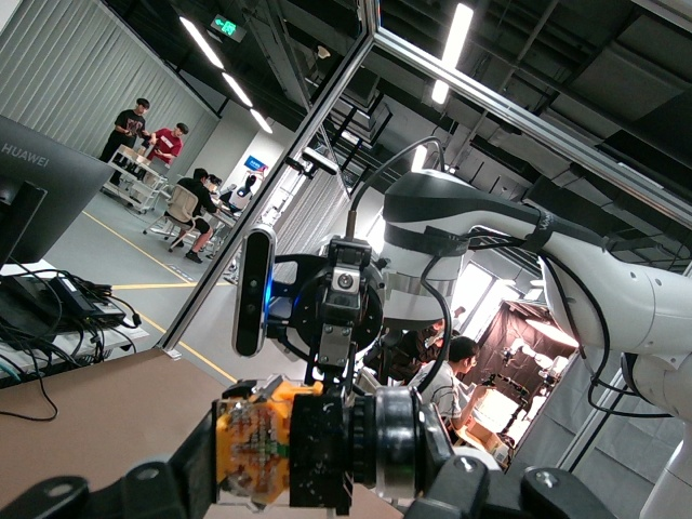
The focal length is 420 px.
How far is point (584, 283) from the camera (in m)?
0.453
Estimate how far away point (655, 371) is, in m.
0.499
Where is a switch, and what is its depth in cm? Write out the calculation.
Pixel: (293, 449)
Edge pixels: (290, 455), (347, 455)
Size in the image = 347 - 290 = 57 px
Actual size ~ 1.8 cm
Depth = focal length * actual size / size in the image = 420 * 1.8 / 57 = 13.3 cm
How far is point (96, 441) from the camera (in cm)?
77.3
